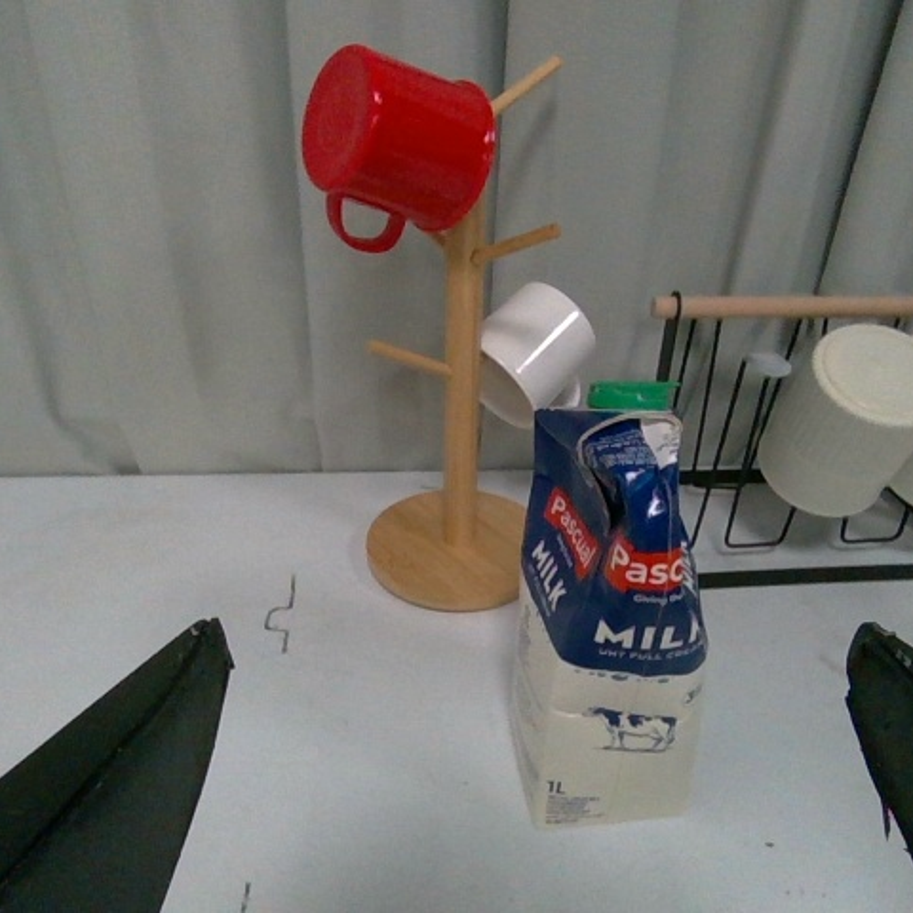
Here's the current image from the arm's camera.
Does moving the milk a short way to the right in the image take it farther from the cup?
yes
As the wrist camera sees it, which direction, left or right, brings the gripper toward contact with the milk?
right
Trimming the picture strip by strip from its bottom, does the cup survive longer than the milk?
yes
In top-left-origin pixel coordinates, is the y of the milk minus the y of the cup negative or positive?
positive
